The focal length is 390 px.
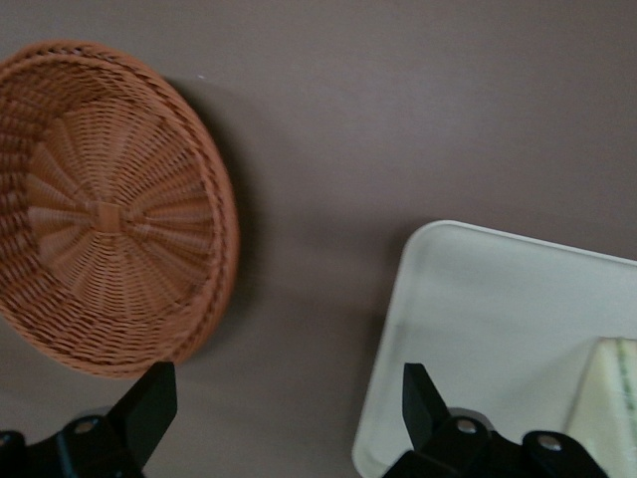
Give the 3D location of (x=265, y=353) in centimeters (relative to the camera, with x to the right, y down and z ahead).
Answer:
(-5.5, 10.7, 38.1)

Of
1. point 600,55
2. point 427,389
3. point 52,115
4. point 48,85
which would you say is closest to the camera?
point 427,389

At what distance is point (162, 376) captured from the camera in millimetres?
135

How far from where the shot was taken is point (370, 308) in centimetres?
34.8

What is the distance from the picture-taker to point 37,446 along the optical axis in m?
0.104

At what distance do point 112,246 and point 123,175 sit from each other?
0.073m

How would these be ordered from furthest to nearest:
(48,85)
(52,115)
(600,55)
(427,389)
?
1. (52,115)
2. (48,85)
3. (600,55)
4. (427,389)

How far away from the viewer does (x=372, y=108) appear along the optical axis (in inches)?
12.35

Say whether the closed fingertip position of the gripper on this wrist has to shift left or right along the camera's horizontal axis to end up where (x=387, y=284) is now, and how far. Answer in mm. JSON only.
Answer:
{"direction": "right", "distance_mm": 71}

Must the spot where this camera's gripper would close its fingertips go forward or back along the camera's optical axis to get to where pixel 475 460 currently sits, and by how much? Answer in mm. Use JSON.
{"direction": "back", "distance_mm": 72}

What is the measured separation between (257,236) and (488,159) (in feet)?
0.678

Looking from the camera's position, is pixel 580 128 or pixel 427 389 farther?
pixel 580 128

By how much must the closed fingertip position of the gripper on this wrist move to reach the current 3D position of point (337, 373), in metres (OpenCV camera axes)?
(0.028, 0.071, 0.204)

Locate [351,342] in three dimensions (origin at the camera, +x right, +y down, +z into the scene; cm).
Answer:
(2.8, 9.1, 35.8)

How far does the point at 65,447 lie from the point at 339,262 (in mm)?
264

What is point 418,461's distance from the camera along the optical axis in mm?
84

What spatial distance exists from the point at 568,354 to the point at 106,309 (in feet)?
1.430

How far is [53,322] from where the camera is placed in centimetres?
38.9

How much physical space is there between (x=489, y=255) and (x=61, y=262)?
1.371 ft

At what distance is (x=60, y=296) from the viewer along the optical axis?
405 millimetres

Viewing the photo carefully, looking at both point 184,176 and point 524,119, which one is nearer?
point 524,119

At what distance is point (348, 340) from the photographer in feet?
1.177

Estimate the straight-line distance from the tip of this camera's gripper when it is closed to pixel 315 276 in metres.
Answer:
0.191

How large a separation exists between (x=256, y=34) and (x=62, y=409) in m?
0.473

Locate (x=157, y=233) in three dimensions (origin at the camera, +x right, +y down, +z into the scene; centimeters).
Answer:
(-15.6, -1.0, 36.7)

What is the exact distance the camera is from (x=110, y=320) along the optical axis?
401mm
